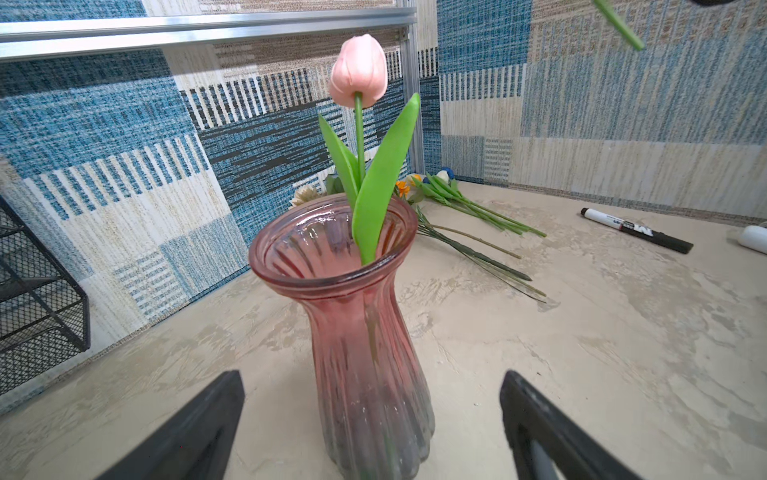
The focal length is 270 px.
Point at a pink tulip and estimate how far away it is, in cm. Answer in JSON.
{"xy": [358, 74], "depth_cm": 15.8}
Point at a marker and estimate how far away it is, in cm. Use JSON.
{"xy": [619, 224], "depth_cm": 44.7}
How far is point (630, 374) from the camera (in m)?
0.267
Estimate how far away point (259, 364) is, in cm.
34.6
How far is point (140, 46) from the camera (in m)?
0.351
